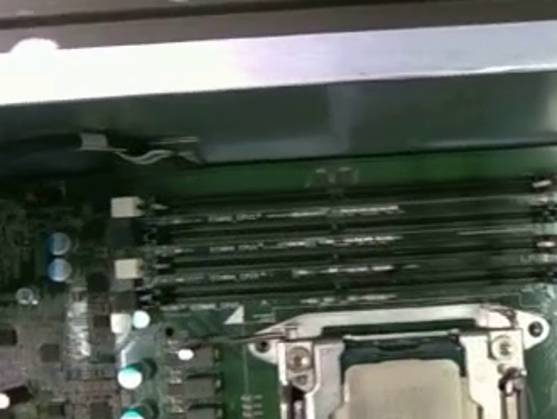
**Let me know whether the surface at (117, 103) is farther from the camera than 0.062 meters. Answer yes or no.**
yes

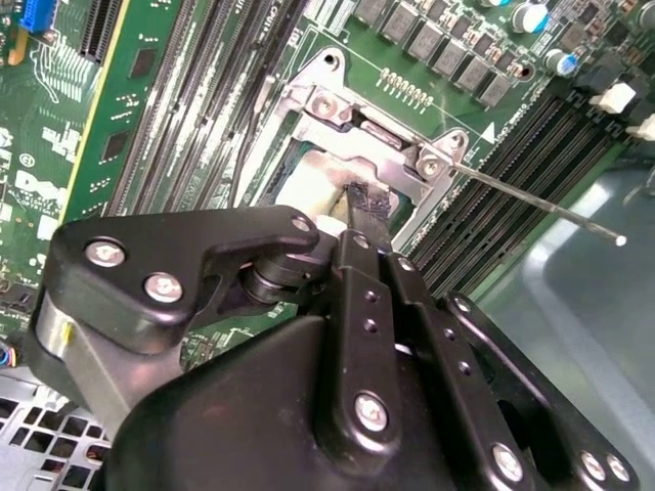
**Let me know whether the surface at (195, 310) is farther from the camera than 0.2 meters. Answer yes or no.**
no

